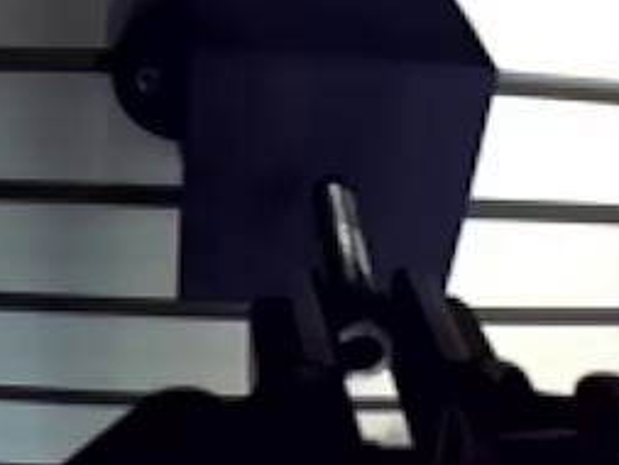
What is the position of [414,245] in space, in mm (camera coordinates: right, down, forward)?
(28, 4, 247)

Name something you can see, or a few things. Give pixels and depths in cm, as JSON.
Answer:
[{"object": "black block", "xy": [321, 77], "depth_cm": 21.8}]

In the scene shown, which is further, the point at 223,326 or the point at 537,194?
the point at 223,326

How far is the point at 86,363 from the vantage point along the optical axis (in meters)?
0.359

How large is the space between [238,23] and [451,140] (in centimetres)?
6.0

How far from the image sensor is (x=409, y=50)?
0.734 feet

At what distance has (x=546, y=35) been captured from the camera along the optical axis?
29.3cm

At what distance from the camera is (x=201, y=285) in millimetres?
248

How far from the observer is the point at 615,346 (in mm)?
381

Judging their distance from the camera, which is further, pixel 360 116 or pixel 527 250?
pixel 527 250

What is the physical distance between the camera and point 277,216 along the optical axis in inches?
9.38

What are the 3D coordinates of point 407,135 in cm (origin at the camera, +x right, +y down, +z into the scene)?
(2.4, -2.3, 22.8)

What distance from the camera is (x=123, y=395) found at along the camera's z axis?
1.235 feet

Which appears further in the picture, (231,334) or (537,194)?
(231,334)

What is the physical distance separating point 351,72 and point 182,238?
0.201 feet

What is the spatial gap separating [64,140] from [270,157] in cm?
10.0

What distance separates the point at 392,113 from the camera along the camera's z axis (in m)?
0.225

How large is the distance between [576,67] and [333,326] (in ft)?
0.545
